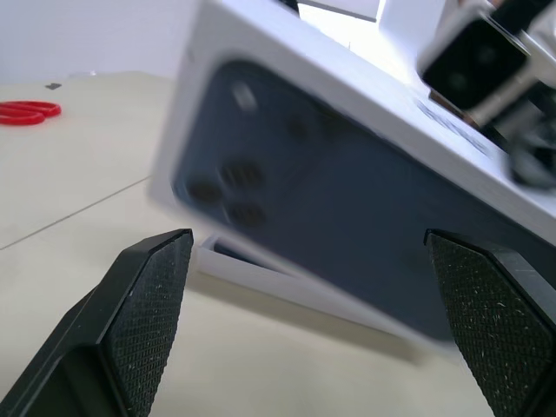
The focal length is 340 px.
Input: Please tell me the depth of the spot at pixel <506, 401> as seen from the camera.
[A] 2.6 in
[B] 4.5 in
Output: A
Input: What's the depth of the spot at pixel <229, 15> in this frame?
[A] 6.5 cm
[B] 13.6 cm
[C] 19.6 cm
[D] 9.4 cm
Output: D
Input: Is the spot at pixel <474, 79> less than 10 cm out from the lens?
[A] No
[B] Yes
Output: A
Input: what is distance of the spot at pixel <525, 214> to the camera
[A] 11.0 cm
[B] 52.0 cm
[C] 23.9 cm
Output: A
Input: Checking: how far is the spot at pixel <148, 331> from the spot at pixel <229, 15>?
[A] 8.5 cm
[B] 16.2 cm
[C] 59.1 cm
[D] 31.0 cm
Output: A
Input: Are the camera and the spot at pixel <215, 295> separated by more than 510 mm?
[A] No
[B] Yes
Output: A
